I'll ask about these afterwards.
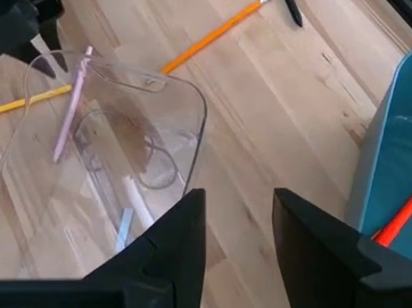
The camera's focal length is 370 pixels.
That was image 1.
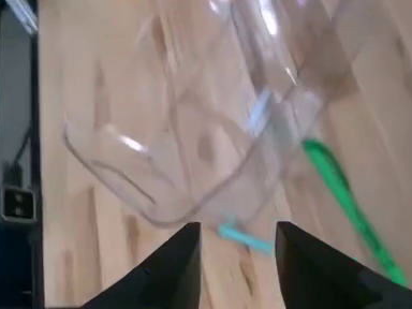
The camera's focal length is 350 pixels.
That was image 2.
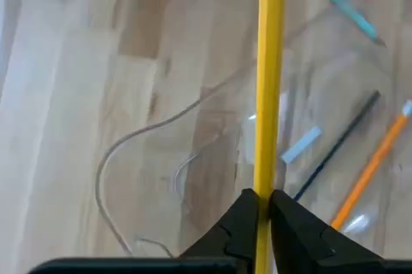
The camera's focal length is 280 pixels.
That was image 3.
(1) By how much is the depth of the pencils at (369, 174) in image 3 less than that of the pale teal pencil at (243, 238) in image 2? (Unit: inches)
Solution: 2.2 inches
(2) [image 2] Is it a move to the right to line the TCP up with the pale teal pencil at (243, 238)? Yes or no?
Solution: yes
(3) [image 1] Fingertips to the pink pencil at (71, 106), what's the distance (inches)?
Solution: 14.6 inches
